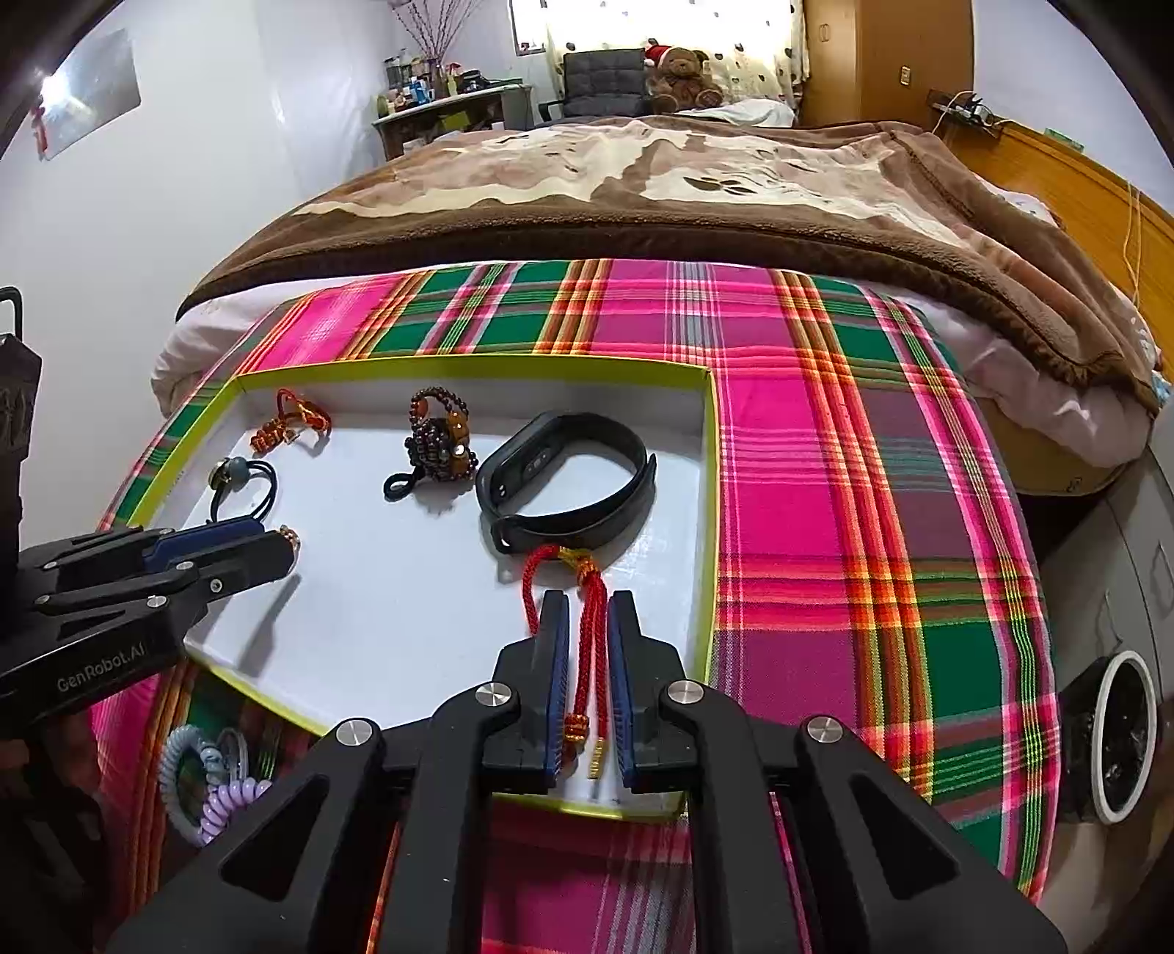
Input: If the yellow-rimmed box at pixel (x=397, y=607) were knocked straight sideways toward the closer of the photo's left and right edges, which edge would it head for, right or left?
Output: Left
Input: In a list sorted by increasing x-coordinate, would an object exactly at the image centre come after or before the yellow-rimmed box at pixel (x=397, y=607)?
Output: After
